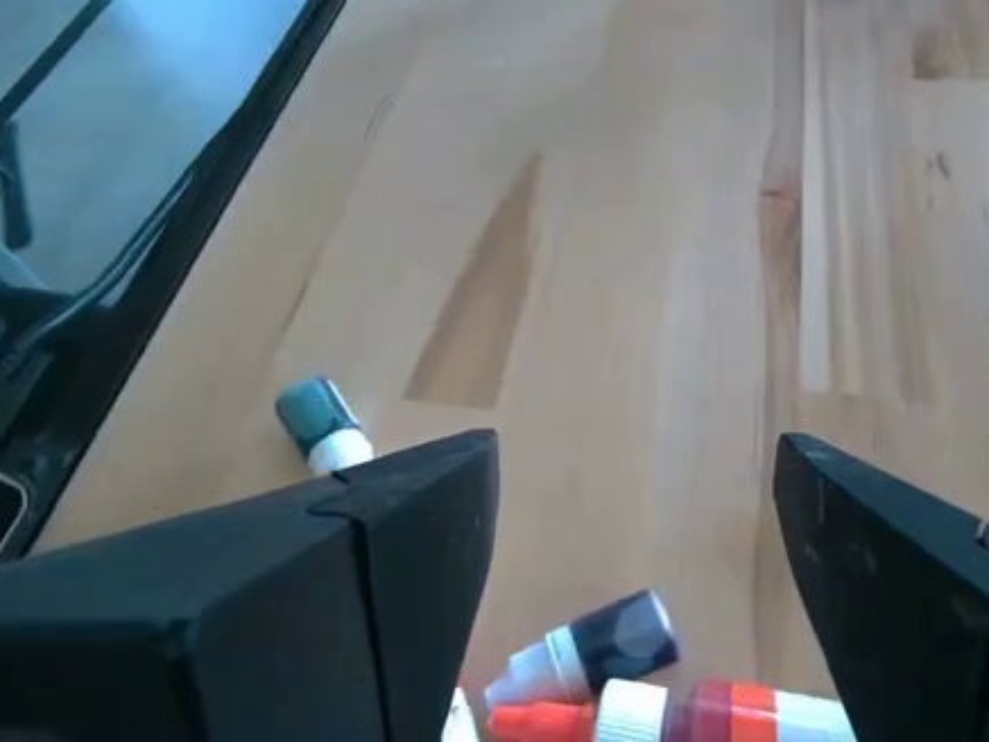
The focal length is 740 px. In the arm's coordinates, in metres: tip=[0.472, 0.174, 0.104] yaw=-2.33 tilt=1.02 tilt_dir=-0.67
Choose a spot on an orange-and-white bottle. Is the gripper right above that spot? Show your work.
Orange-and-white bottle: pixel (689, 711)
Spot straight below the gripper: (671, 628)
Gap right in the picture ≈ 0.003 m
Gap up in the picture ≈ -0.021 m
Picture right, in the arm's axes = (cos(yaw), sin(yaw)) = (cos(-2.33), sin(-2.33)) = (-0.688, -0.725)
Picture up, in the arm's axes = (-sin(yaw), cos(yaw)) = (0.725, -0.688)
Move = gap right * picture right + gap up * picture up = 0.003 * (-0.688, -0.725) + (-0.021) * (0.725, -0.688) = (-0.017, 0.012) m
New position = tip + move = (0.472, 0.174) + (-0.017, 0.012) = (0.455, 0.186) m
Distance to move = sqrt((-0.017)^2 + 0.012^2) = 0.021 m
Lined up (within 0.02 m)? 0.021 >= 0.02, so no
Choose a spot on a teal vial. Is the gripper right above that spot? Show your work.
Teal vial: pixel (320, 424)
Spot straight below the gripper: (671, 628)
Gap right in the picture ≈ -0.099 m
Gap up in the picture ≈ 0.059 m
Picture right, in the arm's axes = (cos(yaw), sin(yaw)) = (cos(-2.33), sin(-2.33)) = (-0.688, -0.725)
Picture up, in the arm's axes = (-sin(yaw), cos(yaw)) = (0.725, -0.688)
Move = gap right * picture right + gap up * picture up = -0.099 * (-0.688, -0.725) + 0.059 * (0.725, -0.688) = (0.111, 0.031) m
New position = tip + move = (0.472, 0.174) + (0.111, 0.031) = (0.583, 0.205) m
Distance to move = sqrt(0.111^2 + 0.031^2) = 0.115 m
Lined up (within 0.02 m)? 0.115 >= 0.02, so no
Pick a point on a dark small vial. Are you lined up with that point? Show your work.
Dark small vial: pixel (587, 645)
Spot straight below the gripper: (671, 628)
Gap right in the picture ≈ -0.020 m
Gap up in the picture ≈ -0.004 m
Picture right, in the arm's axes = (cos(yaw), sin(yaw)) = (cos(-2.33), sin(-2.33)) = (-0.688, -0.725)
Picture up, in the arm's axes = (-sin(yaw), cos(yaw)) = (0.725, -0.688)
Move = gap right * picture right + gap up * picture up = -0.020 * (-0.688, -0.725) + (-0.004) * (0.725, -0.688) = (0.011, 0.017) m
New position = tip + move = (0.472, 0.174) + (0.011, 0.017) = (0.483, 0.191) m
Distance to move = sqrt(0.011^2 + 0.017^2) = 0.02025 m
Lined up (within 0.02 m)? 0.02025 >= 0.02, so no
